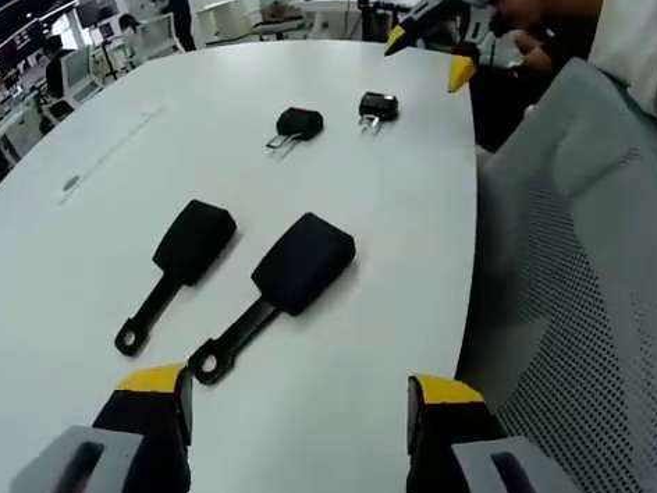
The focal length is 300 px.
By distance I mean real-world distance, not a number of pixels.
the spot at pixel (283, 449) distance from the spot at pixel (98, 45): 3.264 metres
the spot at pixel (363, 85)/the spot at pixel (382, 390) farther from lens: the spot at pixel (363, 85)
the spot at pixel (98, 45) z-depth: 1.622 metres
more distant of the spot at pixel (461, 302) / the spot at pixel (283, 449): the spot at pixel (461, 302)
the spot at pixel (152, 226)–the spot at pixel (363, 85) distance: 0.395 metres
